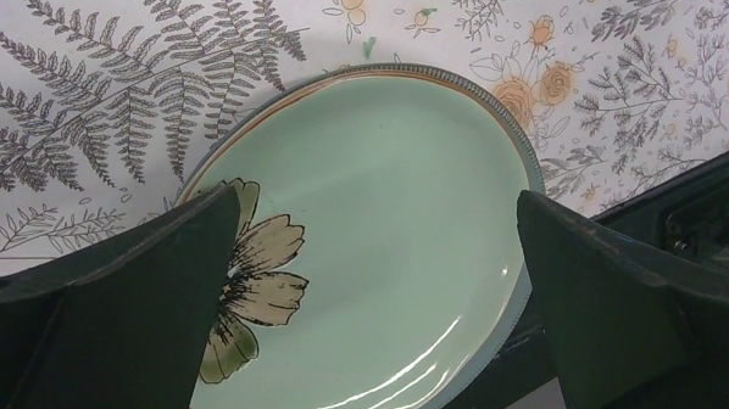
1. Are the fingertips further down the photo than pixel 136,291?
No.
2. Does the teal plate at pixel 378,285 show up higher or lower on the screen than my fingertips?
In the picture, the teal plate at pixel 378,285 appears lower than the fingertips.
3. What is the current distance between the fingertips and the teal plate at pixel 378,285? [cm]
Around 12.4 centimeters, I'd say.
